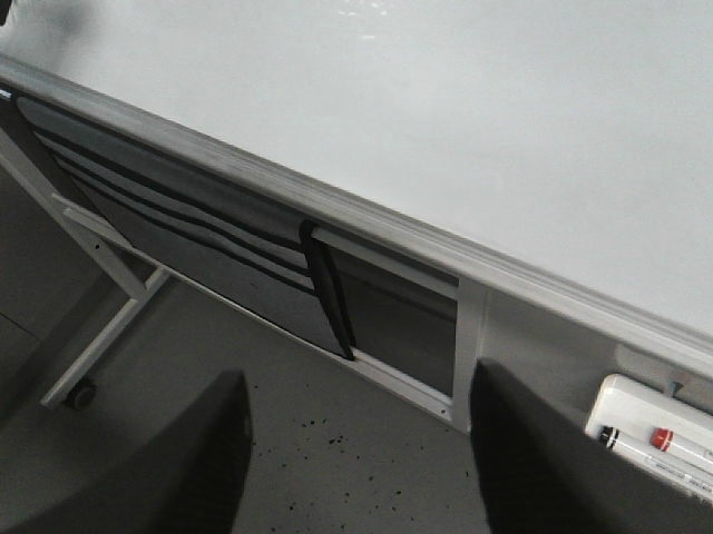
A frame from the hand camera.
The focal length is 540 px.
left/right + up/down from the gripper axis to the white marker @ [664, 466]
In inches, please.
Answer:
7.7in right and 7.1in down.
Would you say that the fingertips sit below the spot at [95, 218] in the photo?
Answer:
Yes.
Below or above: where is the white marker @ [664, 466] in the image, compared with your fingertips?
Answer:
Below.
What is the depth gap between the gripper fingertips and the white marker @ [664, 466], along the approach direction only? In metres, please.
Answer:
0.180m.
